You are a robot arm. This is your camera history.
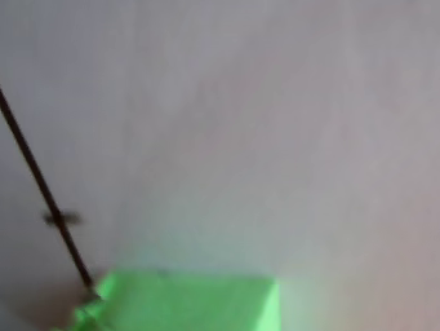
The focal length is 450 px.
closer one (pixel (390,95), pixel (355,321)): pixel (390,95)
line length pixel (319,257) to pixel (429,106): 5.7 cm
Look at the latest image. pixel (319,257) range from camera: 14.2 cm
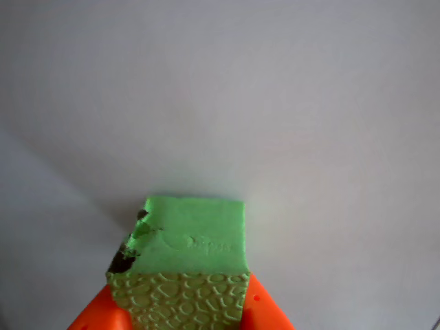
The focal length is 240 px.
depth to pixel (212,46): 9.2 cm
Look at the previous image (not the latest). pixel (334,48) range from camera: 12.4 cm
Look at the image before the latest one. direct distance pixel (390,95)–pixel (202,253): 7.9 cm
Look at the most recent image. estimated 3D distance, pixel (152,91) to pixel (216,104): 2.7 cm
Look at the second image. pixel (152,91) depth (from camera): 10.0 cm
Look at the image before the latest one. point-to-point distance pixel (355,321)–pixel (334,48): 8.9 cm
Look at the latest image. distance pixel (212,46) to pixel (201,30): 0.7 cm
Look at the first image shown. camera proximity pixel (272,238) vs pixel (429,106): pixel (429,106)
